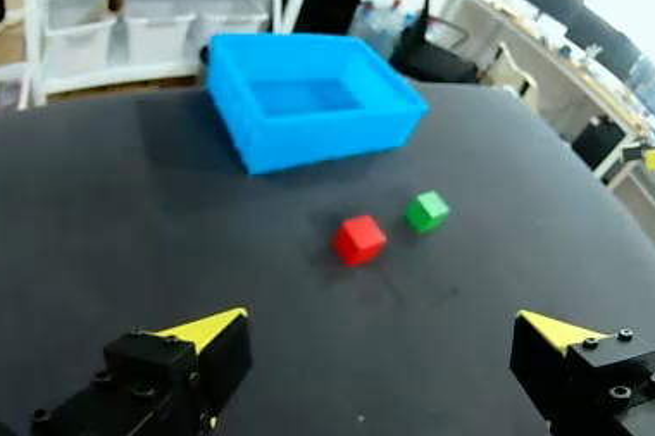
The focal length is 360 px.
Is the red cube at (359, 242) too wide to fit in the gripper, which opens to 0.061 meters? Reply YES or NO. -> NO
In image coordinates, must the blue plastic box at (302, 97) move up or down to reach the red cube at (359, 242)? -> down
From the viewpoint of the camera, is the blue plastic box at (302, 97) to the right or left of the green cube at (428, 209)? -> left
To end up at the blue plastic box at (302, 97), does the red cube at (359, 242) have to move farther from the camera or closer to it? -> farther
i want the green cube at (428, 209) where the red cube at (359, 242) is. how far left/right, up/down and forward/back in camera terms? [m] Roughly is fine. Use signs: + is right and down and forward. -> -0.07, 0.02, -0.07
